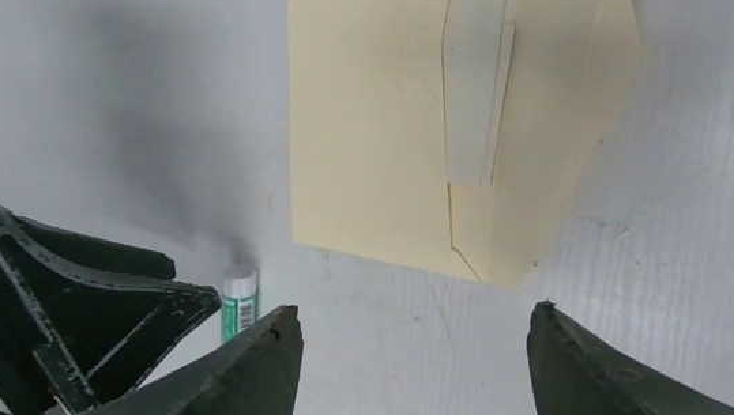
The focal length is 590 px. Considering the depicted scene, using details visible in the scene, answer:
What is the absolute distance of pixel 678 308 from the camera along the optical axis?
0.242 metres

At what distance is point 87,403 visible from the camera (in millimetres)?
260

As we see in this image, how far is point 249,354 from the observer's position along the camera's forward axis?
0.105 m

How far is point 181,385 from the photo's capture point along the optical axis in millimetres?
93

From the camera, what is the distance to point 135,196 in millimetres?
383

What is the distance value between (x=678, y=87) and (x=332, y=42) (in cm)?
15.6

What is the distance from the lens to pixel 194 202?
0.361 meters

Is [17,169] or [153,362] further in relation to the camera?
[17,169]

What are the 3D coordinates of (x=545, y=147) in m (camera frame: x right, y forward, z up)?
(0.078, 0.251, 0.026)

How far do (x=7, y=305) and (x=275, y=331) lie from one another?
0.534 ft

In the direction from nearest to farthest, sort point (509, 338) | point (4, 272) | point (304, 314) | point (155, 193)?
point (4, 272), point (509, 338), point (304, 314), point (155, 193)

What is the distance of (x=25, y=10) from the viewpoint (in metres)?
0.387

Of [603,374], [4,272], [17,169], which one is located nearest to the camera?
[603,374]

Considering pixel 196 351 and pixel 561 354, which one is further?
pixel 196 351

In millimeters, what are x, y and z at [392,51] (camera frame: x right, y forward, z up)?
(13, 275, 72)

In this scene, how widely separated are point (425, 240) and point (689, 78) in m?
0.137

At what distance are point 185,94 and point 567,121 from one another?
0.692ft

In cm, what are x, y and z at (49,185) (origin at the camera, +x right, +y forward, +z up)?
(-21.4, 42.0, 1.4)

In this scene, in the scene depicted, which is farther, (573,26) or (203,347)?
(203,347)

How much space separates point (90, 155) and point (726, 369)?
14.96 inches

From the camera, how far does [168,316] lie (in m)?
0.293

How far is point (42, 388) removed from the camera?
0.253m

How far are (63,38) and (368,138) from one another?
8.37 inches
